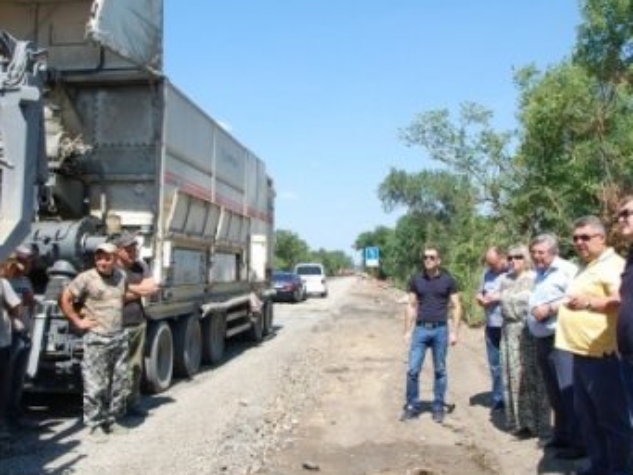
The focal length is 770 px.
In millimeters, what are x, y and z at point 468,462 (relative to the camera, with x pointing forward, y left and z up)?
(6189, -1185, -1760)

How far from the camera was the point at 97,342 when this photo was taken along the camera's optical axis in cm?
694

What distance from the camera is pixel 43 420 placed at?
299 inches

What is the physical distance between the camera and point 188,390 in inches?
378

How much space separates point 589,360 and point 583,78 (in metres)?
16.6

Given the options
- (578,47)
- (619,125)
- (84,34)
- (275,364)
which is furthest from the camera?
(578,47)

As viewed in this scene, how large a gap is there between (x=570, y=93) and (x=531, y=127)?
1.28 metres

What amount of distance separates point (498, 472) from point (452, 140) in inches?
784

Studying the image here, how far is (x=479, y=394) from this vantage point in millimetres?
9261

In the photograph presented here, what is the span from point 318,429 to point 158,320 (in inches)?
105

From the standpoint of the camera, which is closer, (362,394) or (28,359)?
(28,359)

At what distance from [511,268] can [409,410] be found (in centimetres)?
180

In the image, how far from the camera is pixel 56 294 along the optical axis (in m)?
7.59

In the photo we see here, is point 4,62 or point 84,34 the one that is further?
point 84,34

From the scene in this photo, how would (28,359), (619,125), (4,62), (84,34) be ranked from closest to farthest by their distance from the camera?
1. (4,62)
2. (28,359)
3. (84,34)
4. (619,125)

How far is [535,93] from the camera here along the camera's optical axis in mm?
19935

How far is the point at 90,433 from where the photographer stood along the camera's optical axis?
23.1ft

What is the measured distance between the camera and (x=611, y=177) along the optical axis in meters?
18.4

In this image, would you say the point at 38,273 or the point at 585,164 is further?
the point at 585,164

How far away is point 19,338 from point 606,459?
193 inches

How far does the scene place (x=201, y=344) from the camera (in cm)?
1144

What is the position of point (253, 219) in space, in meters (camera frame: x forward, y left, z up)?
(14.89, 1.23, 0.35)

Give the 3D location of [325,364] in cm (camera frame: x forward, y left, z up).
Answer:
(1254, -13, -203)
